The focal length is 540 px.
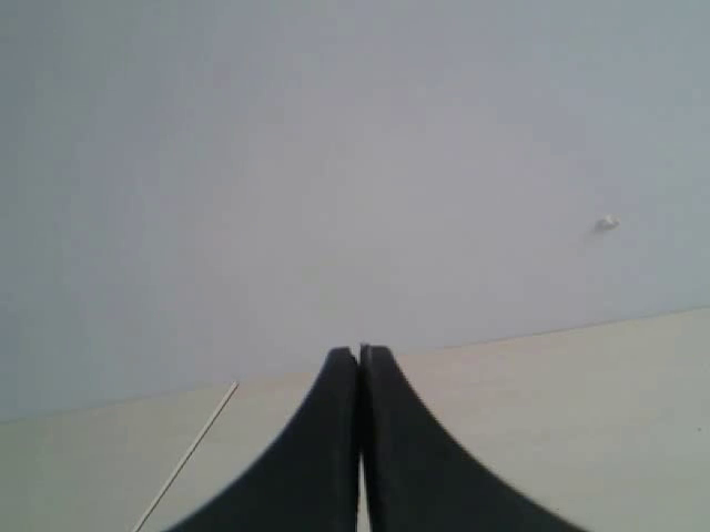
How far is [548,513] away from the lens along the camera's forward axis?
6.1 centimetres

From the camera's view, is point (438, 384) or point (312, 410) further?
point (438, 384)

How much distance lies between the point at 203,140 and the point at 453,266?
1.080 feet

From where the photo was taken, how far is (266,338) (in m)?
0.727

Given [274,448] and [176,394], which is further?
[176,394]

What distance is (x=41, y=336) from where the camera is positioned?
0.767 m

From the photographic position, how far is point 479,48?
22.14 inches

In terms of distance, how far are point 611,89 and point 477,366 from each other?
339mm

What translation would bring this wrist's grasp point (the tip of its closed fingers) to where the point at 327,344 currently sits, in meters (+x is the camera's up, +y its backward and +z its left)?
(-0.104, -0.600, 0.035)

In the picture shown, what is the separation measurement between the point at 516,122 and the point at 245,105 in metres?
0.297

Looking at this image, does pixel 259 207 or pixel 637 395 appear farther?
pixel 259 207

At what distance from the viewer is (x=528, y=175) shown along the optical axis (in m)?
0.607

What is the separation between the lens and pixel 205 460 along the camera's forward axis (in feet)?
2.001

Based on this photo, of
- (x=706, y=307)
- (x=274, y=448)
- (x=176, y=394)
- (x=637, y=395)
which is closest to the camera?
(x=274, y=448)

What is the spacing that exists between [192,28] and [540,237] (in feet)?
1.475

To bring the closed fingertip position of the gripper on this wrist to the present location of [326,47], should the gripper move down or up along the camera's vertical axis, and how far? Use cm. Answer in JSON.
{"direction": "up", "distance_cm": 23.7}

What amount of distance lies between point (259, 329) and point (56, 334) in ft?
0.947

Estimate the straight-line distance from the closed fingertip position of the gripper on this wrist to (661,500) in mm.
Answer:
396

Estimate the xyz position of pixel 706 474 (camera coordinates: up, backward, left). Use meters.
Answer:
(-0.177, -0.416, -0.267)

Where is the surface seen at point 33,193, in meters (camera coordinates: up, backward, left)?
(0.060, -0.683, 0.395)

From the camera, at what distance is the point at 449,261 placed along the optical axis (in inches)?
25.80

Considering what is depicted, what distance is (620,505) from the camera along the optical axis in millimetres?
407

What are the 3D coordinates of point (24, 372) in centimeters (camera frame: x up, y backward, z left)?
(-19.0, -79.5, 47.3)

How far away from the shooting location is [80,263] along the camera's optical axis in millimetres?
715

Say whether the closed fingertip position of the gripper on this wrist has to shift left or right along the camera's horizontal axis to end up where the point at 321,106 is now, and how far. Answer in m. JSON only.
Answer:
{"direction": "left", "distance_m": 0.037}

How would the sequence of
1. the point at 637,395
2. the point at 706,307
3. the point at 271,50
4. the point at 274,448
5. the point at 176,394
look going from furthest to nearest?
the point at 176,394 > the point at 706,307 > the point at 271,50 > the point at 637,395 > the point at 274,448

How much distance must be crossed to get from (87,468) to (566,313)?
60.4cm
